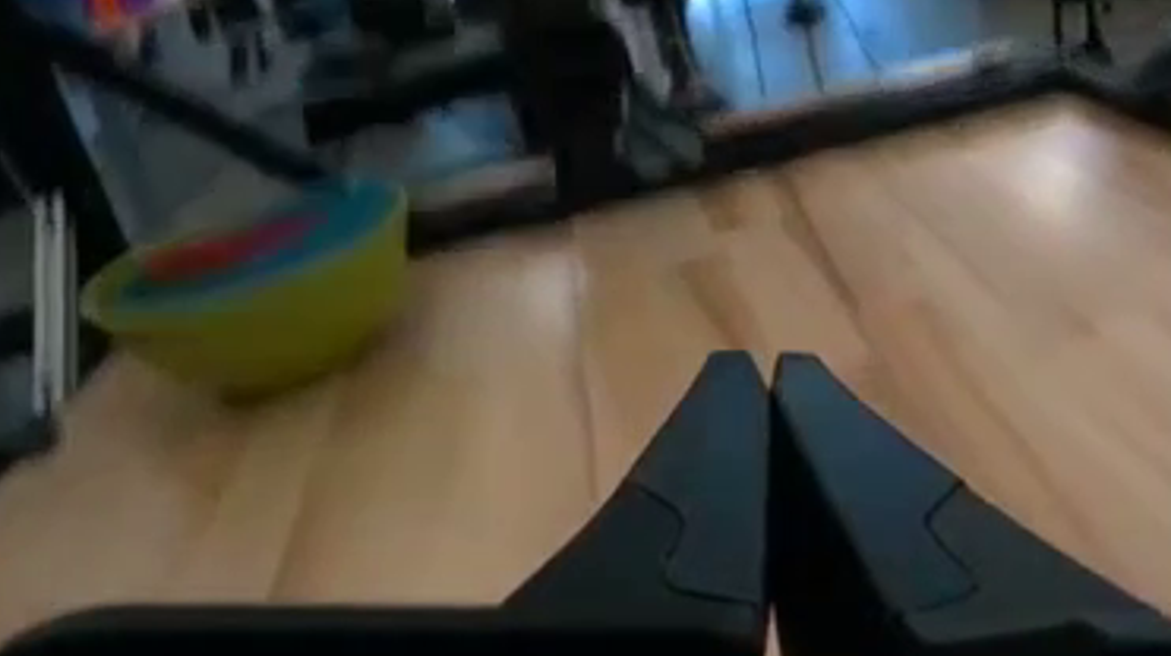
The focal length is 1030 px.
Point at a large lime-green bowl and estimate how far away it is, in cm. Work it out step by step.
Position in the image: (254, 320)
Endpoints: (125, 352), (405, 254)
Span in the image = sqrt((405 - 125)^2 + (352 - 254)^2) = 297 px
Actual span: about 15.6 cm
Depth = focal length * actual span / span in the image = 1030 * 15.6 / 297 = 54.1 cm
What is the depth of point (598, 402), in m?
0.500
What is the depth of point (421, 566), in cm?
40.9
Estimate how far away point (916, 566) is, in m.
0.063
